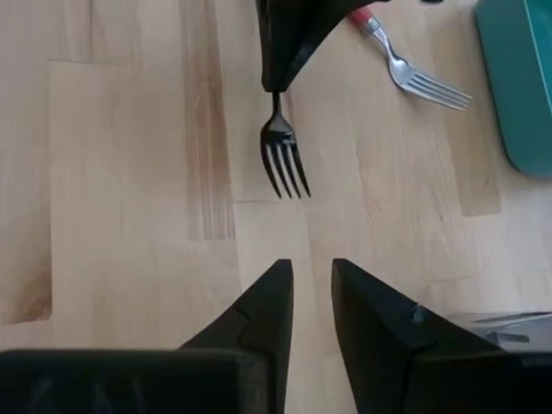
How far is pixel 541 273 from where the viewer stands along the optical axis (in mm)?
307

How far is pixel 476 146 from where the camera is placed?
30.7 cm

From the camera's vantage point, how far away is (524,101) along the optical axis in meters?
0.298

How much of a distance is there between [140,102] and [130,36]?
0.040m

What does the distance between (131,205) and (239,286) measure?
0.072 m

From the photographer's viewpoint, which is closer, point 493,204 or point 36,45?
point 36,45

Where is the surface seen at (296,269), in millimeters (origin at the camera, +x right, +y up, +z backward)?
(12, -37, -220)

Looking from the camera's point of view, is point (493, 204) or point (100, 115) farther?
point (493, 204)

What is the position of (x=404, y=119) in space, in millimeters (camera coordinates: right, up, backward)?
(97, 67, -282)

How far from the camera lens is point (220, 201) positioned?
0.211 metres

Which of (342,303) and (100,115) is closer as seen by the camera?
(342,303)

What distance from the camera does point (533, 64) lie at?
0.288 m

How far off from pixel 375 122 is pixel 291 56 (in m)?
0.097

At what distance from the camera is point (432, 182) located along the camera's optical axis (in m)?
0.280

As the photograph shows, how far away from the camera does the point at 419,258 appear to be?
25.9 centimetres

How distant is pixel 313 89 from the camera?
0.833 feet

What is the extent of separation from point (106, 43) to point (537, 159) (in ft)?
1.068

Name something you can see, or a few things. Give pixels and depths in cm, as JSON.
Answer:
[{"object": "held fork", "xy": [282, 155], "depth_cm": 23.2}]
